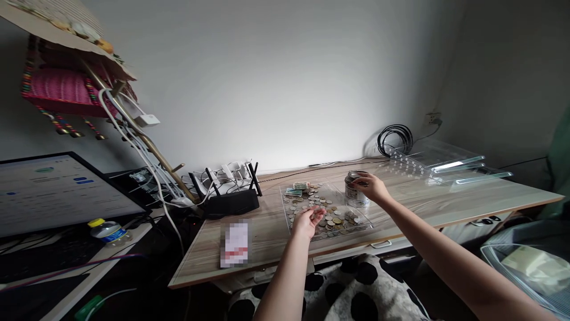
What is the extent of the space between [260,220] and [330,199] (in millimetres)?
297

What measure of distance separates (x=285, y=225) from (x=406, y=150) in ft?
3.430

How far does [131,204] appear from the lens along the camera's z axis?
21.54 inches

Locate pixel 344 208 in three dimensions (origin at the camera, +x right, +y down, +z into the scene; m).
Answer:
(0.205, 0.247, 0.531)

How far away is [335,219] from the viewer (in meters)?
0.470

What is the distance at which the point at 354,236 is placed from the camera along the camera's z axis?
1.357ft

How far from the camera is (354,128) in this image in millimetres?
1209

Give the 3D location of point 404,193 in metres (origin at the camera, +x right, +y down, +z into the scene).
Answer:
(0.475, 0.188, 0.582)

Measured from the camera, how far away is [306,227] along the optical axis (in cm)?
37.8

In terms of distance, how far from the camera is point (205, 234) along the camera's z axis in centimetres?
47.9

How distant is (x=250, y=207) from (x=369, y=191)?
17.37 inches

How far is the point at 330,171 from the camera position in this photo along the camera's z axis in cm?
87.1

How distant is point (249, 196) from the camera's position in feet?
2.034

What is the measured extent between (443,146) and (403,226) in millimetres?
989

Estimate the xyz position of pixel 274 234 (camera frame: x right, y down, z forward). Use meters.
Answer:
(-0.053, 0.321, 0.448)

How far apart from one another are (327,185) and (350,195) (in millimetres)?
177

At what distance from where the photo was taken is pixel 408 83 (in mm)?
844

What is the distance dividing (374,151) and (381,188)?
728 millimetres
